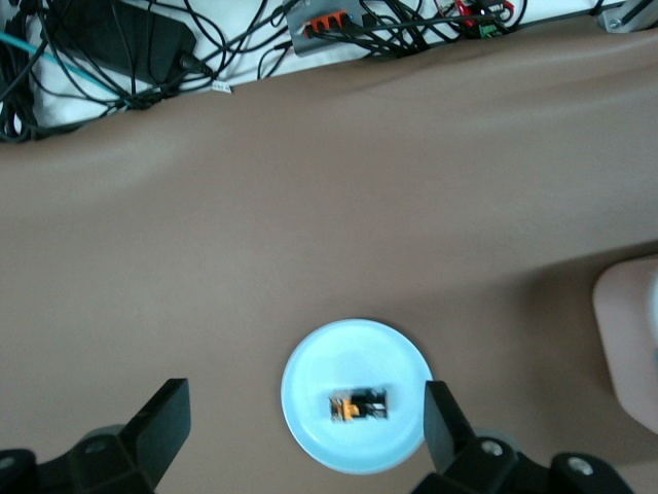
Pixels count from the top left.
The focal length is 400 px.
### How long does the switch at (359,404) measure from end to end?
6.9 cm.

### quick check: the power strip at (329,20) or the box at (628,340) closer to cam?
The box.

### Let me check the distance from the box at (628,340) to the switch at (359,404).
29.3 cm.

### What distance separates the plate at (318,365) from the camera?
49.8 cm.

